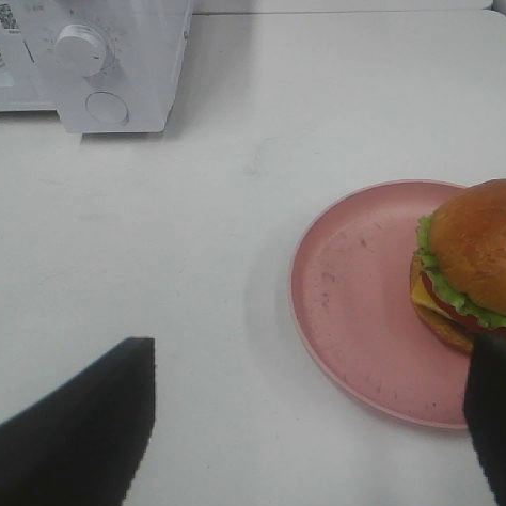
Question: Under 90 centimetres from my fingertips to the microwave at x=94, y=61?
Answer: Yes.

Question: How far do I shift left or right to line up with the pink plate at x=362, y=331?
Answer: 4.1 centimetres to the right.

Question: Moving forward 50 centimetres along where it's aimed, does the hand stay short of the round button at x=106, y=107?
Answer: No.

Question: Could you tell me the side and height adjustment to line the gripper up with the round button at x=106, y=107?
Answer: 17.8 centimetres to the left; 0.7 centimetres up.

